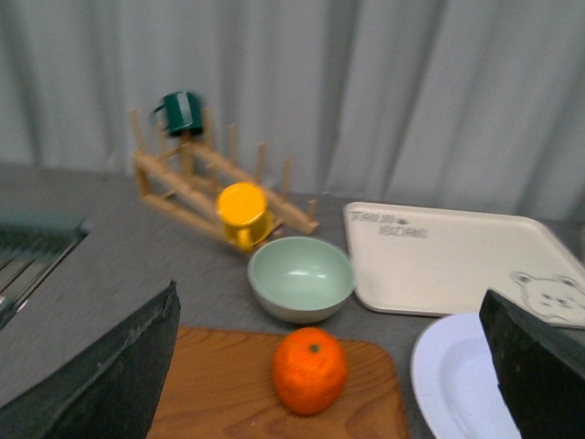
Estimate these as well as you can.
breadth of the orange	71 mm
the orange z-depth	334 mm
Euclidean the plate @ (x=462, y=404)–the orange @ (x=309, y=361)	187 mm
